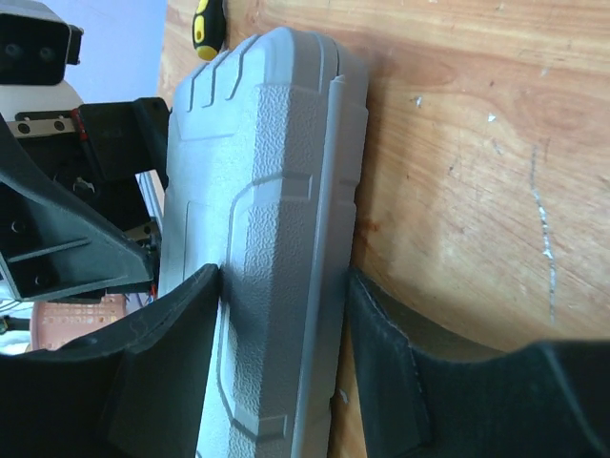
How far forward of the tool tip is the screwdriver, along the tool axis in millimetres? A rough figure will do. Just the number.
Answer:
239
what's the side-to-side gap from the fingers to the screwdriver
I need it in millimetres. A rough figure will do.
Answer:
70 to the left
